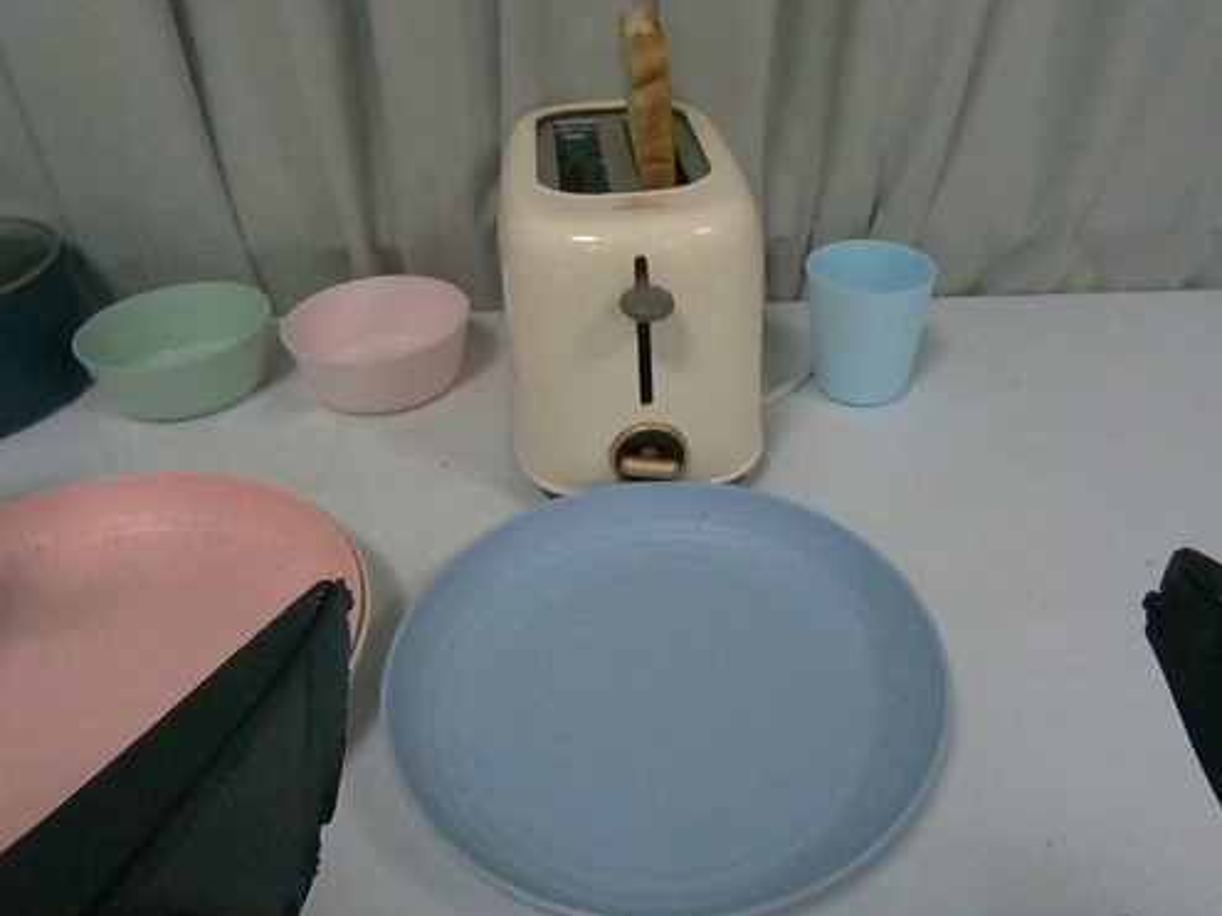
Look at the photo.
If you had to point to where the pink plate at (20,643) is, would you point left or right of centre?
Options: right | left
left
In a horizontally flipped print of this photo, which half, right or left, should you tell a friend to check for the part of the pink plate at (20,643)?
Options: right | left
right
